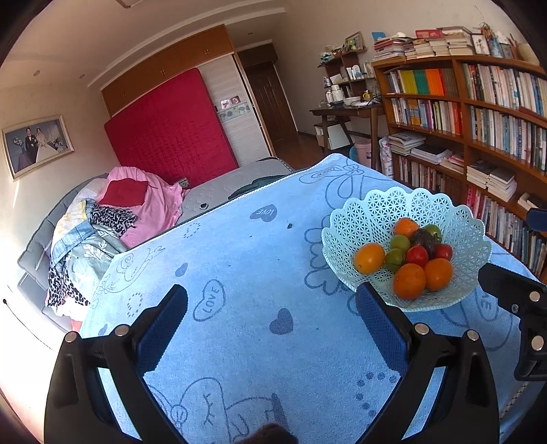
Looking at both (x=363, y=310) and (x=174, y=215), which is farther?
(x=174, y=215)

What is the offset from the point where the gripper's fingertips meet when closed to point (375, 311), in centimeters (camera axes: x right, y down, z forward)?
(4.9, 0.6, -4.6)

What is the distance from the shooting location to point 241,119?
10.052 feet

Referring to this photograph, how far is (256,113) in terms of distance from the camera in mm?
3105

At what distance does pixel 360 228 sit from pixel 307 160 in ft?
9.656

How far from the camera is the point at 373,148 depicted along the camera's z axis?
5.150ft

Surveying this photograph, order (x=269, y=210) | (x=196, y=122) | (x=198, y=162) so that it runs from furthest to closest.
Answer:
(x=198, y=162) → (x=196, y=122) → (x=269, y=210)

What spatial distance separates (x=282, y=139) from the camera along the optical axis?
16.568 feet

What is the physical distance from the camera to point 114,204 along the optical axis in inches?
54.45

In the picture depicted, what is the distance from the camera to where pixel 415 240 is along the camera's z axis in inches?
8.50

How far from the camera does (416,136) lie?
4.322ft

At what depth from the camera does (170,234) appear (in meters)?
0.563

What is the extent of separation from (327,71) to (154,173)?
9.409 feet

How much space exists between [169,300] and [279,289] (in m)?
0.209

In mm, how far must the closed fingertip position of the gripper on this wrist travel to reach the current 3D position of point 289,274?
176

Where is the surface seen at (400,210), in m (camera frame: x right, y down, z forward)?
(0.199, -0.024, 0.282)

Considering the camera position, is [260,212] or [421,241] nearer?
[421,241]

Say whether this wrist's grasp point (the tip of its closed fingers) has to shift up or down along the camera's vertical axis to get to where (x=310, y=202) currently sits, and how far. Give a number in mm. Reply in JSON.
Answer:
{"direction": "up", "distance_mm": 84}

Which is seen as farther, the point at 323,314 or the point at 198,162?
the point at 198,162

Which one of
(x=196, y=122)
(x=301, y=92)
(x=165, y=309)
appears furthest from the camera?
(x=301, y=92)

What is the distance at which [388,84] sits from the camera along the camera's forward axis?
4.099 feet

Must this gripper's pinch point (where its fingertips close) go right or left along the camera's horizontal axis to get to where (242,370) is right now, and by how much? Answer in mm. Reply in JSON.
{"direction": "left", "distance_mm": 33}

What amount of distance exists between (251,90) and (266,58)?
1955 mm

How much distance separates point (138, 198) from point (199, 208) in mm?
560

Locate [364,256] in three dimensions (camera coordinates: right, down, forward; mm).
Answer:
(108, 36, 227)

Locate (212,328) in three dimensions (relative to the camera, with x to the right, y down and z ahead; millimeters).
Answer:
(-82, 143, 259)

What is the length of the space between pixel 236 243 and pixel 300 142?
4.199 metres
